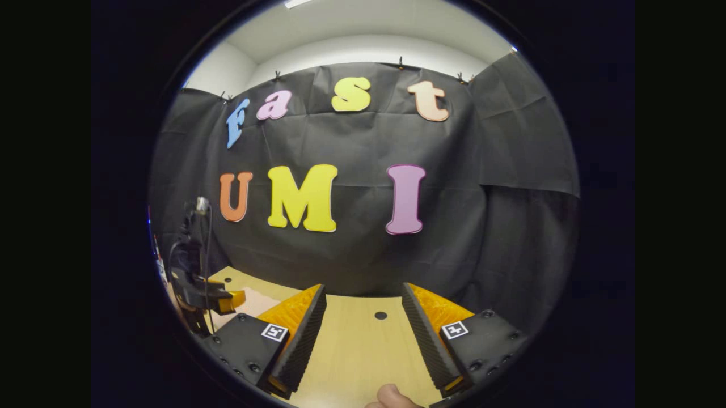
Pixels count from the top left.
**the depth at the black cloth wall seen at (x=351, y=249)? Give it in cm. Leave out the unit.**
77

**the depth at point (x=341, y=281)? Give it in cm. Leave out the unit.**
82

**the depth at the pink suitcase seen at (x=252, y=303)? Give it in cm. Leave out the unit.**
65

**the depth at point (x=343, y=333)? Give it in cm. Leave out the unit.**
57

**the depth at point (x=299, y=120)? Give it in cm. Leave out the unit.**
73

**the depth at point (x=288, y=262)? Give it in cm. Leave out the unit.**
83

